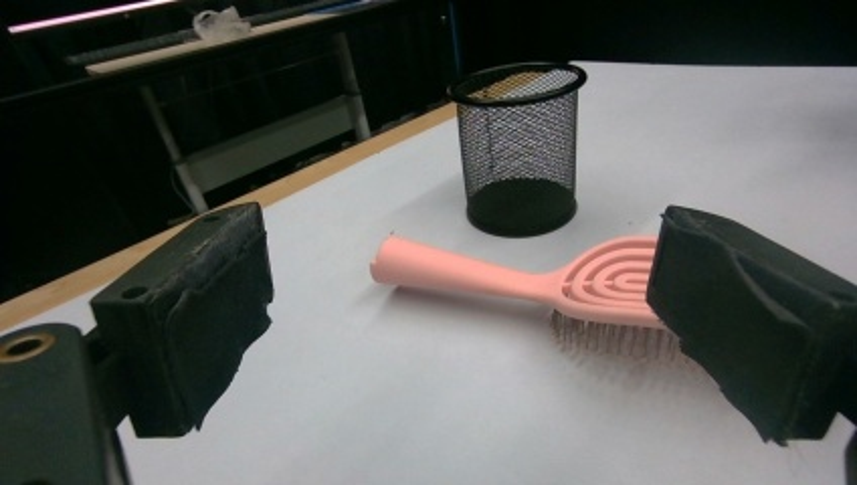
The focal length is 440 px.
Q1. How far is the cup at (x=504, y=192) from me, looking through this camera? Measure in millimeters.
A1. approx. 304 millimeters

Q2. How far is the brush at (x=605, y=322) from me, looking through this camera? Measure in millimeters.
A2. approx. 204 millimeters

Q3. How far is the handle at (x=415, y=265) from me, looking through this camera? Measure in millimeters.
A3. approx. 255 millimeters

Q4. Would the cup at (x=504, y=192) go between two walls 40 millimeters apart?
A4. no

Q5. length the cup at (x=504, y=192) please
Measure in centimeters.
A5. approx. 12.6 centimeters

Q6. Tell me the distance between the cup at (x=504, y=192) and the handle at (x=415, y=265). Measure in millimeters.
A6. approx. 91 millimeters

